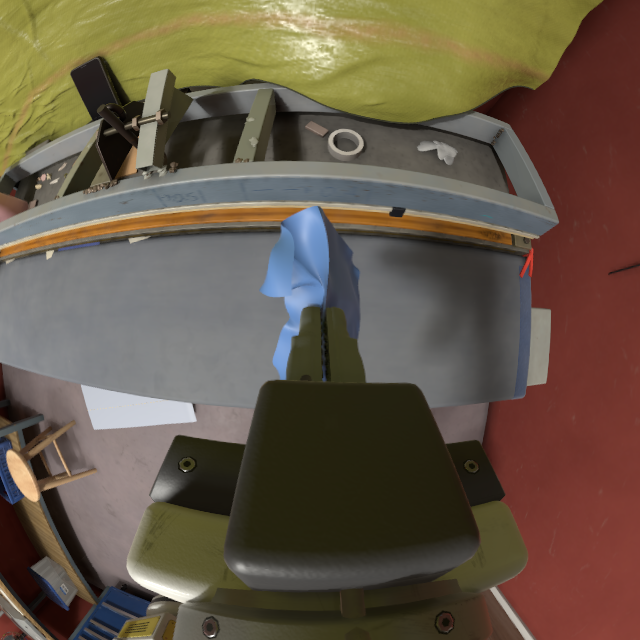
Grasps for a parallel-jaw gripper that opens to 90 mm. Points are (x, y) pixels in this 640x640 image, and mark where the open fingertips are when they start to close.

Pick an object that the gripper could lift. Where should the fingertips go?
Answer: [[439, 165], [440, 140]]

